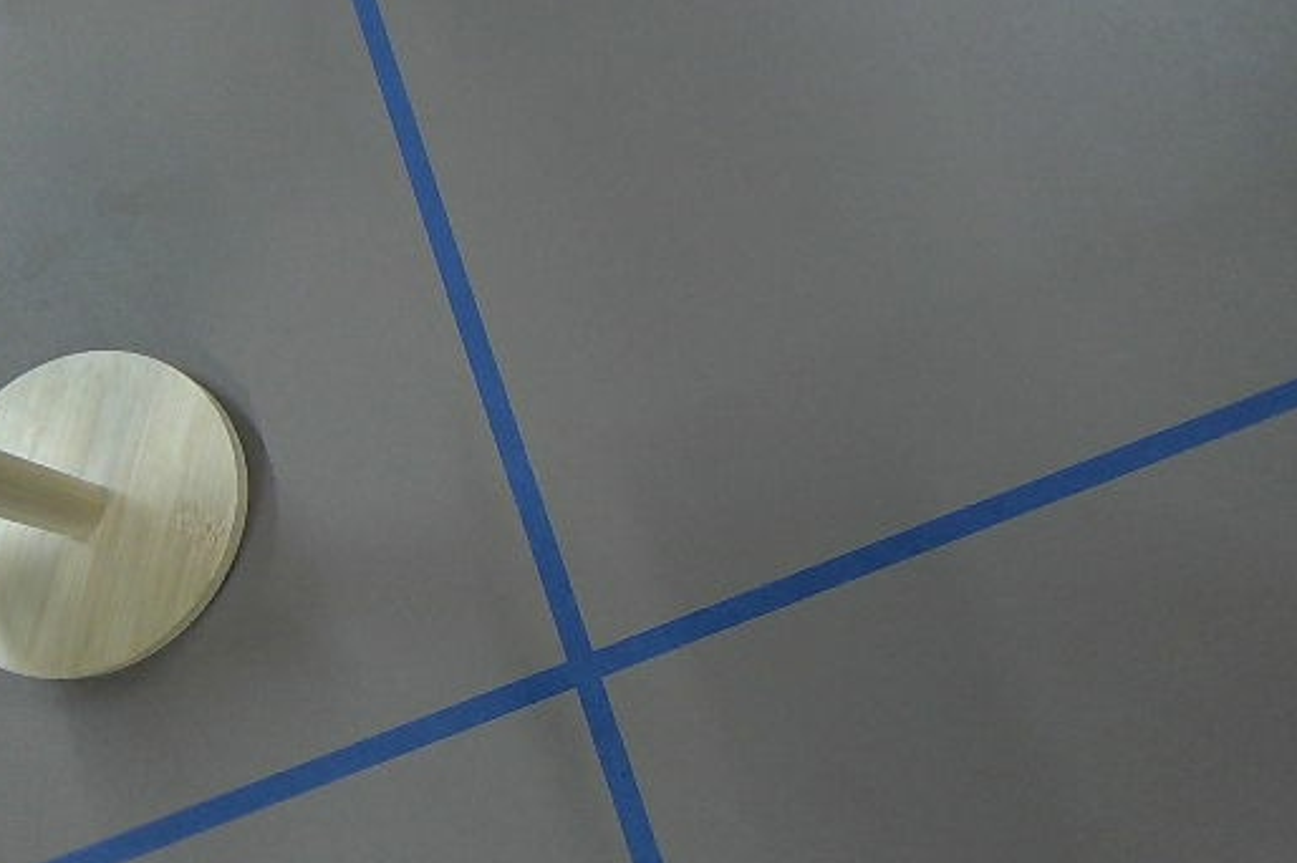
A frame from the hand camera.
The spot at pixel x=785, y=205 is 0 millimeters above the table.
